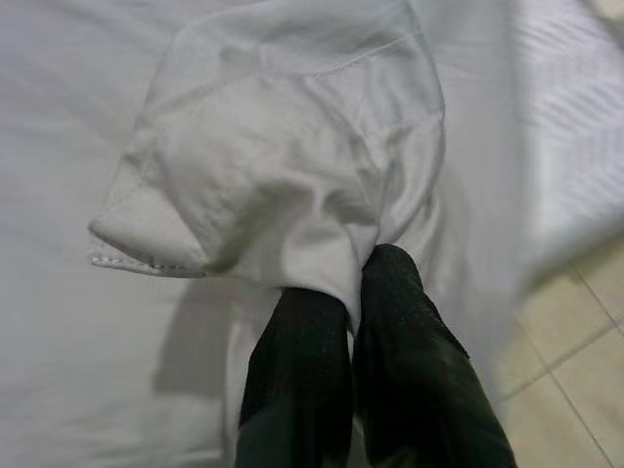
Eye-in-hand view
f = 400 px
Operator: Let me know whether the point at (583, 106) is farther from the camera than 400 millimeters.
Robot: no
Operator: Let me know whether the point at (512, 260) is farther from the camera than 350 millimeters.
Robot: no
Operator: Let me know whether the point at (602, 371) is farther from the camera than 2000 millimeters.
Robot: no
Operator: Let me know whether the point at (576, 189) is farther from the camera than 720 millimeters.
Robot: no
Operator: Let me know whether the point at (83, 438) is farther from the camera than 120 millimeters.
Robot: yes
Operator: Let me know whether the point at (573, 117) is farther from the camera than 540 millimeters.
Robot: no
